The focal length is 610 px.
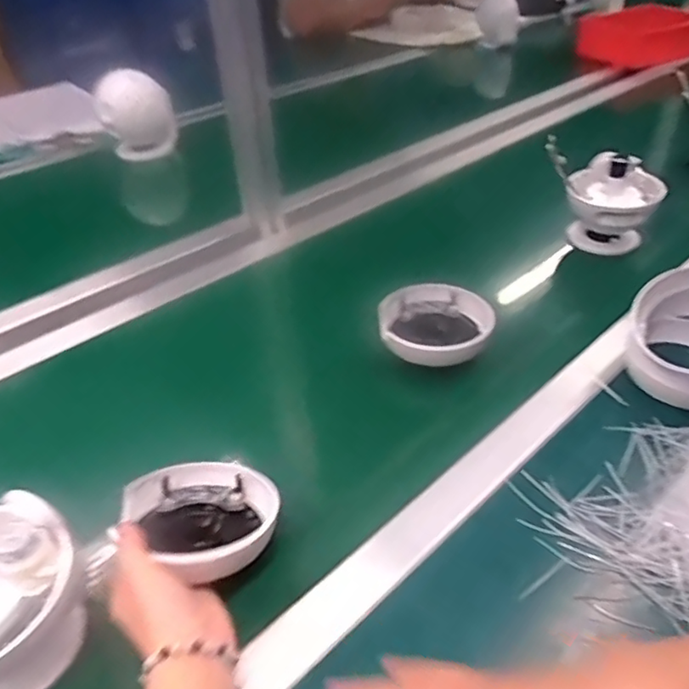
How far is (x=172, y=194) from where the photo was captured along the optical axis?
117.6cm

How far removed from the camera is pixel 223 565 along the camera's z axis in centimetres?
41.8

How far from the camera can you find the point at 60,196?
3.735 feet

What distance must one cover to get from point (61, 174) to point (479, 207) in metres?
0.728

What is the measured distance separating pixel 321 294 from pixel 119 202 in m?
0.414

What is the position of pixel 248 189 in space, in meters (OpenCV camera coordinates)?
(-0.130, -0.212, 0.860)

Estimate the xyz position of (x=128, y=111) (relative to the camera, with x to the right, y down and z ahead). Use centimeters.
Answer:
(-35.2, -38.1, 104.5)

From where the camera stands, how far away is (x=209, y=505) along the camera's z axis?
0.498 meters

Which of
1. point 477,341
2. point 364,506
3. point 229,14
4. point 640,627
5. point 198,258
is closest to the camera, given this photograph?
point 640,627

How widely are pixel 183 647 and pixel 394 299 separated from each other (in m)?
0.418

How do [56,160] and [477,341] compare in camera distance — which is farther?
[56,160]

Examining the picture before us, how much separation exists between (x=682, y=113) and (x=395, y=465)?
0.910 m

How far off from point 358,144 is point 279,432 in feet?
3.342

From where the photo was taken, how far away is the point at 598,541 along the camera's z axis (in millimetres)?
457

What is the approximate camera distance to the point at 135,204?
1171 millimetres

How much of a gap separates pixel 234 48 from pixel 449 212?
1.322 feet

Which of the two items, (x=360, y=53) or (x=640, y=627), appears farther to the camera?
(x=360, y=53)

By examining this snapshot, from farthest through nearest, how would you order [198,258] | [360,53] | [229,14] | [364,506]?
[360,53] → [364,506] → [198,258] → [229,14]

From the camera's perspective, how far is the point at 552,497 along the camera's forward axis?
0.490m

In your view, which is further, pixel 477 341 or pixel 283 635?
pixel 477 341

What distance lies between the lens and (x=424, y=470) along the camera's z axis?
1.224 metres

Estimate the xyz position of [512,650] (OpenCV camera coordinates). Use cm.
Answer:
(11.1, 20.2, 39.2)

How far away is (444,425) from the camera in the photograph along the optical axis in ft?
3.857
